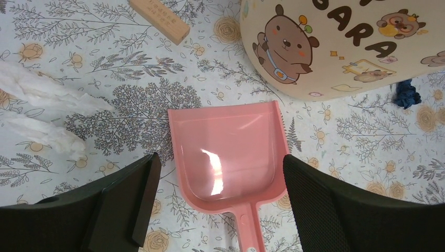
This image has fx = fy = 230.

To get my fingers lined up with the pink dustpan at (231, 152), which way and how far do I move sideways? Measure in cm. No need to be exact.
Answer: right 1
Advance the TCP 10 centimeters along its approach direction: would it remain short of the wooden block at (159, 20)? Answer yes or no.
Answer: yes
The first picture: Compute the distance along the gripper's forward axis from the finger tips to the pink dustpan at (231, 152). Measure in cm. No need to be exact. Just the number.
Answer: 8
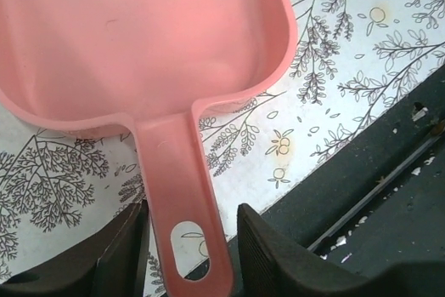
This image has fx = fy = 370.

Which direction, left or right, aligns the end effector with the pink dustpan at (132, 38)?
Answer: left
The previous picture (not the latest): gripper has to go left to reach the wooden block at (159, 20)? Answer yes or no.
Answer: yes
